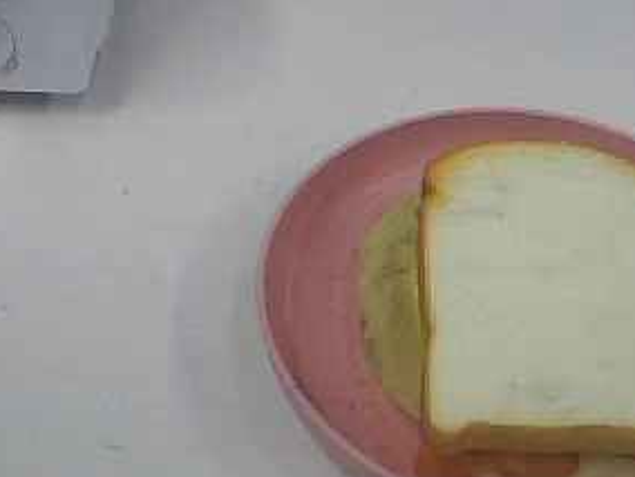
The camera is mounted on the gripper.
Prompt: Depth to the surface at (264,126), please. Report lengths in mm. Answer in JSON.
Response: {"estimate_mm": 530}

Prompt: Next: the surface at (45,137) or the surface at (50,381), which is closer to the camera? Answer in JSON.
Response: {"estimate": "surface at (50,381)"}

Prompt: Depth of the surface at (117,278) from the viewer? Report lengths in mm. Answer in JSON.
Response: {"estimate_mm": 464}

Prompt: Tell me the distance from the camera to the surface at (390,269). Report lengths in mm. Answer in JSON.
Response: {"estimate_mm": 438}

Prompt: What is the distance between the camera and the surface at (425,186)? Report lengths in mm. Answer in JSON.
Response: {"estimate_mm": 431}

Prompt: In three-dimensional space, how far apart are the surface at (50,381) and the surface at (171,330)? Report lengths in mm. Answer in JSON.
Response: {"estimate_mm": 50}

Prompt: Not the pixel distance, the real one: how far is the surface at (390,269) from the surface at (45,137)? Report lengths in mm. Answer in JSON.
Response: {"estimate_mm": 184}

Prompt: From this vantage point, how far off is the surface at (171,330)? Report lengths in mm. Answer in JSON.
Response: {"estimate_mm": 447}

